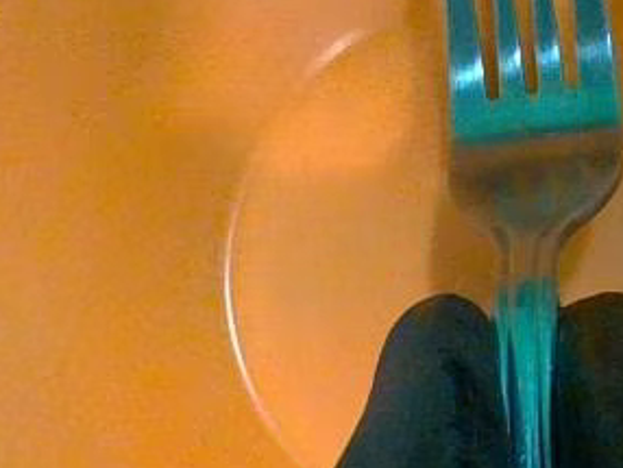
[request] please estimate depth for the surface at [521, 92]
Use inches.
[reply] That's 5.1 inches.
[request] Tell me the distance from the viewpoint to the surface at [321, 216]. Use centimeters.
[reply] The depth is 14.2 centimeters.
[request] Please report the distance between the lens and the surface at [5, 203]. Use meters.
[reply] It's about 0.139 meters away.
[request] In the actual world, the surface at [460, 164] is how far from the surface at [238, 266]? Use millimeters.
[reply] Roughly 41 millimeters.
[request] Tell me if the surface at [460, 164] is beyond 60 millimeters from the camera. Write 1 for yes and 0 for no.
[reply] 1
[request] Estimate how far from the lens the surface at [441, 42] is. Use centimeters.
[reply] 13.6 centimeters, roughly.
